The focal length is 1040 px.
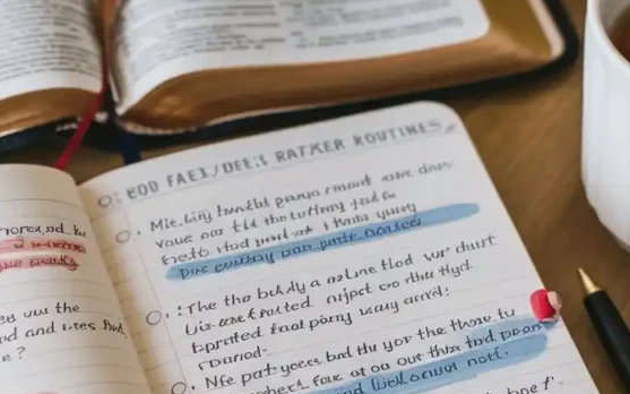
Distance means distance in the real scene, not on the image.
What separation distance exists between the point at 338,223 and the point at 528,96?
0.16m

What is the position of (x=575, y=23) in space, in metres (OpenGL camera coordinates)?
(0.16, 0.11, -0.66)

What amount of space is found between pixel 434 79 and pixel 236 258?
18 centimetres

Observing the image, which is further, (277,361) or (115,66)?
(115,66)

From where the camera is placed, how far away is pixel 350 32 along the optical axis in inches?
24.3

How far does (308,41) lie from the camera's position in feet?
1.99

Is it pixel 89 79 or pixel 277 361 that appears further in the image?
pixel 89 79

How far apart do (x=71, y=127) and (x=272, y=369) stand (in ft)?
0.63

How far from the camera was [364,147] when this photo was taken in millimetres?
566

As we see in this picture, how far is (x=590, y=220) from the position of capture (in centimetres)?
57

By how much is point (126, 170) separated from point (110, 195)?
0.7 inches

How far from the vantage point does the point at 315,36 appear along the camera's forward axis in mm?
610

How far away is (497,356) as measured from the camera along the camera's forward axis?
490mm

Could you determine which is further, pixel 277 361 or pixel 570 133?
pixel 570 133

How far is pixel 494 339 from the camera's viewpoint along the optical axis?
495 millimetres

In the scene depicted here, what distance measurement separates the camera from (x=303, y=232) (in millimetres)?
531

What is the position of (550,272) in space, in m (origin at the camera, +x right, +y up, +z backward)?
(0.12, -0.04, -0.55)

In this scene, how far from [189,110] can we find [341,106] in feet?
0.29

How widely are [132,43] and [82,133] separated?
63 mm

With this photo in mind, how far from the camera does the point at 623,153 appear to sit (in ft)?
1.63

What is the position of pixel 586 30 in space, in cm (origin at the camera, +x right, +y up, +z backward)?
(12, 7, -48)
